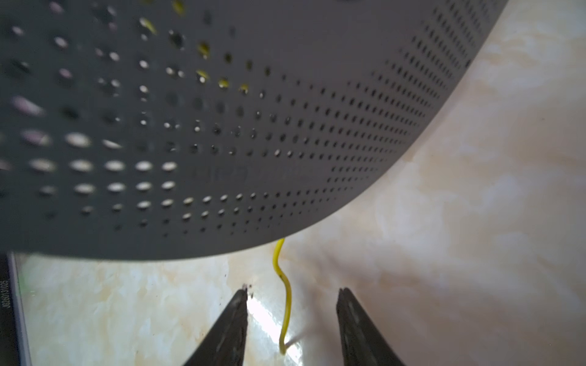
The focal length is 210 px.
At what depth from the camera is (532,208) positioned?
93 mm

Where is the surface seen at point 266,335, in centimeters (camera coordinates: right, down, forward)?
(-1.5, 8.4, 12.2)

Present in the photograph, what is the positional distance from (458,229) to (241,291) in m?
0.11

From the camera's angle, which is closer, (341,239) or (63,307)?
(341,239)

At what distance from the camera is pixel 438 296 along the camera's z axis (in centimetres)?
9.7

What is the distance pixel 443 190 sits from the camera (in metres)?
0.11

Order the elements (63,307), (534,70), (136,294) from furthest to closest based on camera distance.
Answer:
(63,307), (136,294), (534,70)

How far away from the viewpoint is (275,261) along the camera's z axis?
133mm

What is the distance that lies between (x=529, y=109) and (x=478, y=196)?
5.0 centimetres

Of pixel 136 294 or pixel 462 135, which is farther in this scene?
pixel 136 294

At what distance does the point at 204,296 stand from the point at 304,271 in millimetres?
78

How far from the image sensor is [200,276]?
15.2 cm

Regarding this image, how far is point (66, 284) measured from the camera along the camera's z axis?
215 millimetres

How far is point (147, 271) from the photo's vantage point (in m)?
0.17

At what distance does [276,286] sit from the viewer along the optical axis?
5.05 inches

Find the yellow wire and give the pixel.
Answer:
(289, 301)

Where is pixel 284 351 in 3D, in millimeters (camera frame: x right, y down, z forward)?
(-4, 89, 116)

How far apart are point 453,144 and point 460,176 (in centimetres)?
1.7
